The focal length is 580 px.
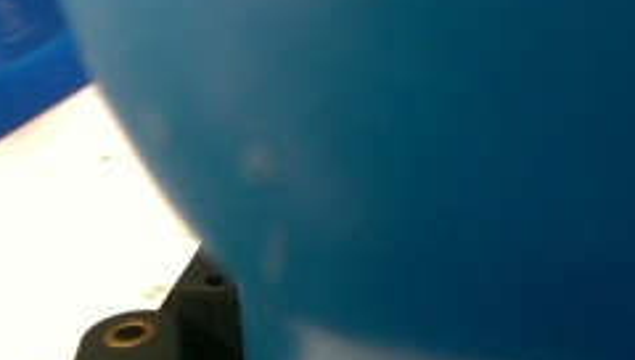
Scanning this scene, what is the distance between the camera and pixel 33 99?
0.427m

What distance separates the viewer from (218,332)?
0.086 meters

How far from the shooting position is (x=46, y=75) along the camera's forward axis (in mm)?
424

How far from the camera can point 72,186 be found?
15.08 inches

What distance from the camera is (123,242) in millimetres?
346

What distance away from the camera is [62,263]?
344mm

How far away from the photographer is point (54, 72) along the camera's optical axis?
0.427 meters

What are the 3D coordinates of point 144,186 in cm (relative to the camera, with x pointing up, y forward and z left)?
(-0.5, 37.1, 10.9)

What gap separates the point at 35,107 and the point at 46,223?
10.8 cm

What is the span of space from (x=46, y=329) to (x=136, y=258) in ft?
0.192

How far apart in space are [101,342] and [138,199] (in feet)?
0.985

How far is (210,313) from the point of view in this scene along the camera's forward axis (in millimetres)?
87

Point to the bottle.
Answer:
(543, 120)

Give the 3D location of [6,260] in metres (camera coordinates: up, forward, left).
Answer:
(-0.048, 0.353, 0.184)
